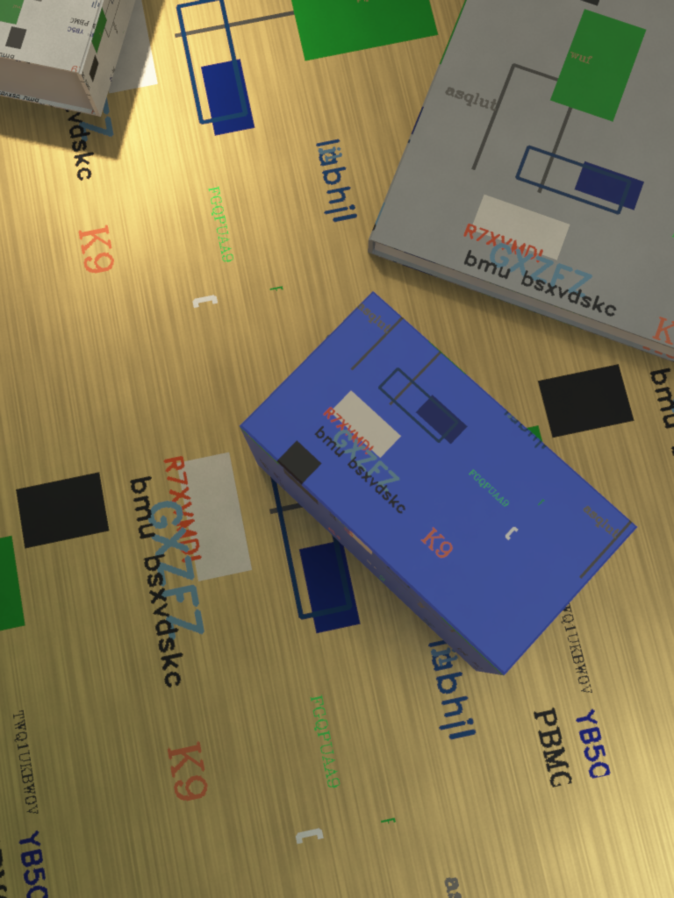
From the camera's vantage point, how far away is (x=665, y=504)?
42.5 centimetres

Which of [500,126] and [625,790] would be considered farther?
[500,126]

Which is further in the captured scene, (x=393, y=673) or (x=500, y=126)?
(x=500, y=126)

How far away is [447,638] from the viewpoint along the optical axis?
0.40 m

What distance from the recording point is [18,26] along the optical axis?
43.1 centimetres

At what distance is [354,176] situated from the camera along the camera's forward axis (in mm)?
455

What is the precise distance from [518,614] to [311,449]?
0.295 ft

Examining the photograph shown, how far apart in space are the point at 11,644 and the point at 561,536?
227mm

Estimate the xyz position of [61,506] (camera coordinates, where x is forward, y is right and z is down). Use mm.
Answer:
(427, -116, 24)

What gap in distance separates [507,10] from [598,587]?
0.845ft

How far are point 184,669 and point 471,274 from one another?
20.3 cm

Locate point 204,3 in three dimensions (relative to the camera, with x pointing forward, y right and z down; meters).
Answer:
(0.473, -0.062, -0.208)

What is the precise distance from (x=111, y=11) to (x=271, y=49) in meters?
0.07

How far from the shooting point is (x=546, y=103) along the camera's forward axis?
1.458ft

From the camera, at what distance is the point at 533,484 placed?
349 mm

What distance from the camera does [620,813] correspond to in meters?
0.40

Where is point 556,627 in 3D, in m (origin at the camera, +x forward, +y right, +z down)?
(0.416, 0.090, 0.073)

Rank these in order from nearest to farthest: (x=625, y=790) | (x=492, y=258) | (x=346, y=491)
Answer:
(x=346, y=491), (x=625, y=790), (x=492, y=258)

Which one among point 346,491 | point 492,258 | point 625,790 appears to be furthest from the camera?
point 492,258

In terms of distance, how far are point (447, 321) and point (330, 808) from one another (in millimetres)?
209

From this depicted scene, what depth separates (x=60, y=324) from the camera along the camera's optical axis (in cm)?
44.3

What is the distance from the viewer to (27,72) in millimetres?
441

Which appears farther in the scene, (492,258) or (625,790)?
(492,258)
